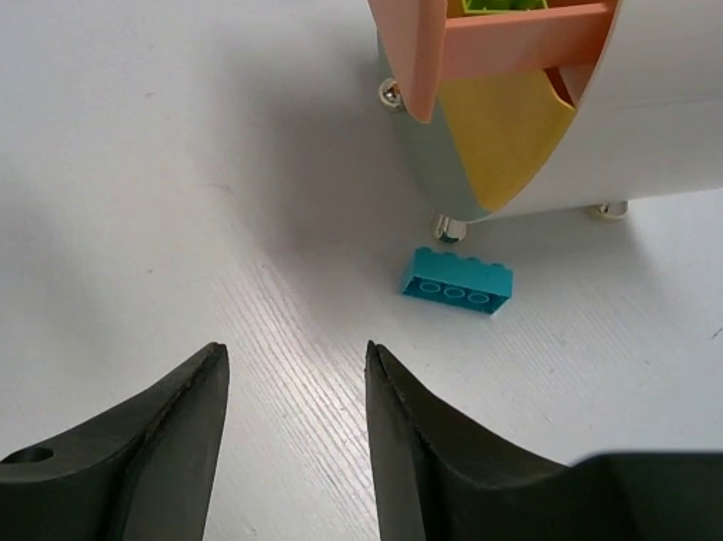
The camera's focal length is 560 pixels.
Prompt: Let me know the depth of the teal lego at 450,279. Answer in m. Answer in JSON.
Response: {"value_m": 0.341}

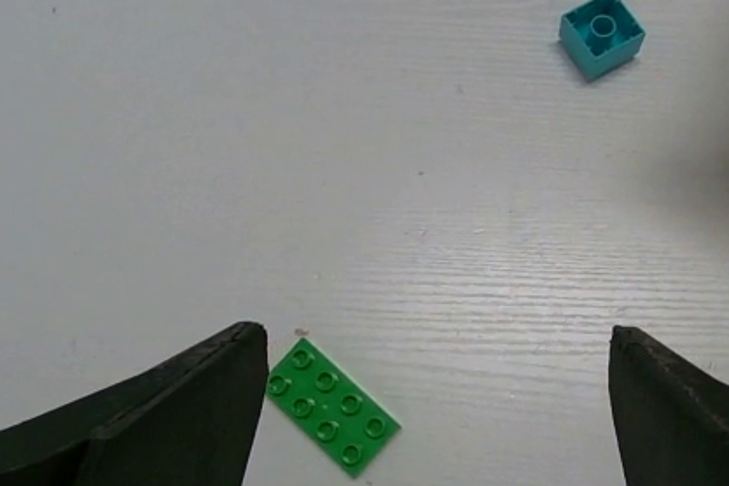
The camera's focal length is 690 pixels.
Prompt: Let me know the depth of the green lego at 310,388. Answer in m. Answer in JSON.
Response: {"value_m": 0.325}

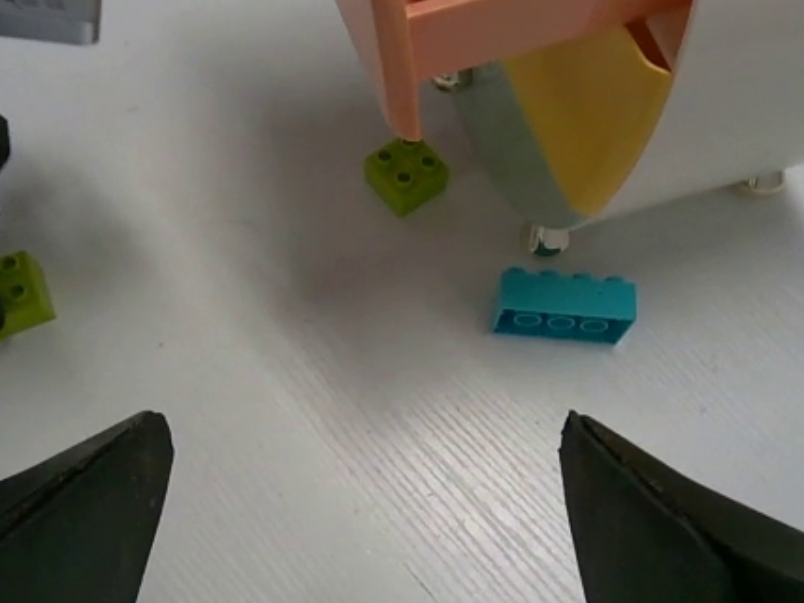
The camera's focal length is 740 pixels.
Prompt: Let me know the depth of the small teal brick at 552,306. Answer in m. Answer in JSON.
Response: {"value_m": 0.340}

